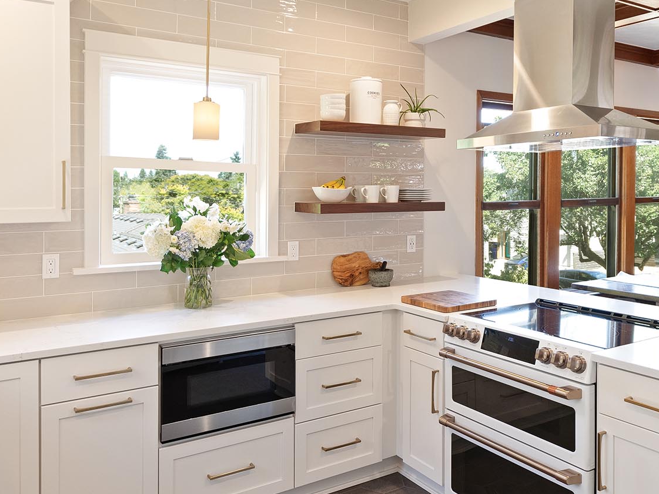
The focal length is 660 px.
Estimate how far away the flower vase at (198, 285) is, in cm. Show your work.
Opposite edges: (198, 267), (198, 308)
Actual span ~ 19.6 cm
Span in pixels = 308 - 267 = 41 px
Distance = focal length * actual span / span in pixels = 660 * 19.6 / 41 = 315.5 cm
